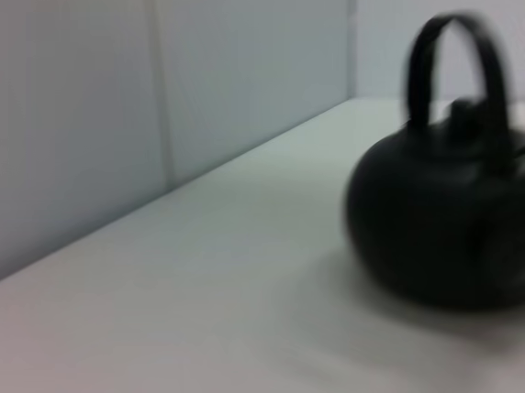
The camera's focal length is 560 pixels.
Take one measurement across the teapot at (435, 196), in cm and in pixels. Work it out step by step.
Physical size ≈ 16.5 cm
Edges: (435, 16), (435, 306)
Size in the image = 306 - 16 = 290 px
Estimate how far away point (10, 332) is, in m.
0.344
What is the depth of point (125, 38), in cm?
47.7
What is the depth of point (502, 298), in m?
0.288
